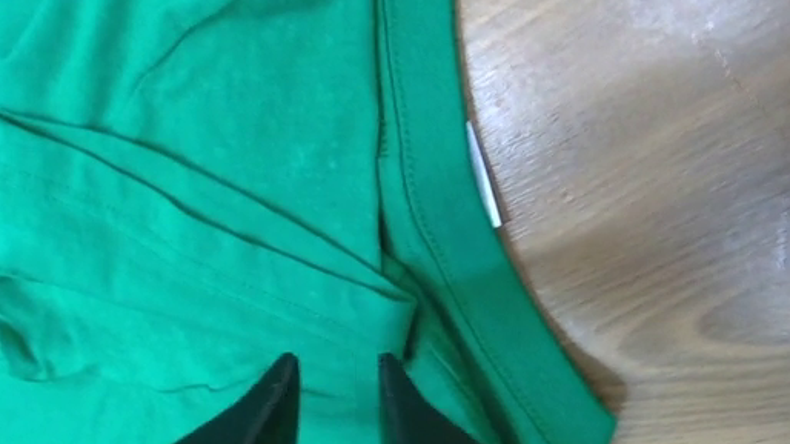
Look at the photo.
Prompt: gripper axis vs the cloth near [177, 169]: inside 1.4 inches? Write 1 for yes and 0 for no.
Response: 0

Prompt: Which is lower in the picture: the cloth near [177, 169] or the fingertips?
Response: the fingertips

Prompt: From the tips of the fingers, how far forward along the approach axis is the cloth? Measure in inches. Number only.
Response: 3.4

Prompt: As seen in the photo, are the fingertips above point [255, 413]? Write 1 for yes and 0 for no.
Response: 1

